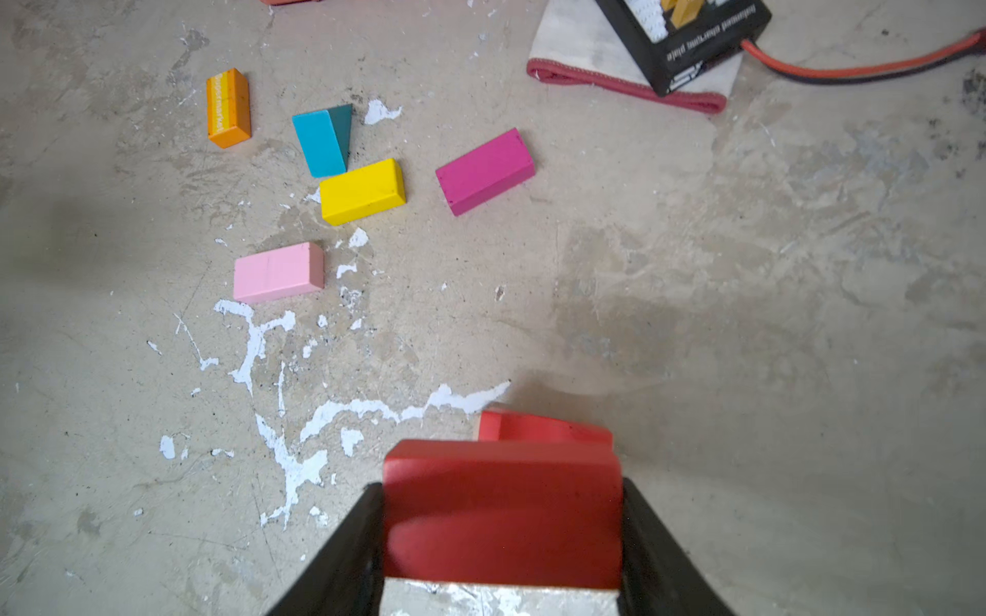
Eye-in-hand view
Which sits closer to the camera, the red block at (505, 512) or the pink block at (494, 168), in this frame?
The red block is in front.
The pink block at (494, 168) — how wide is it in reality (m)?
My estimate is 0.032 m.
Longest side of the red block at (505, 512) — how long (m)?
Probably 0.054 m.
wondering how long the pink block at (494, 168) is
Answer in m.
It comes to about 0.060 m.
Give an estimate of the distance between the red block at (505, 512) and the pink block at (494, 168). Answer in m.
Looks like 0.194 m.
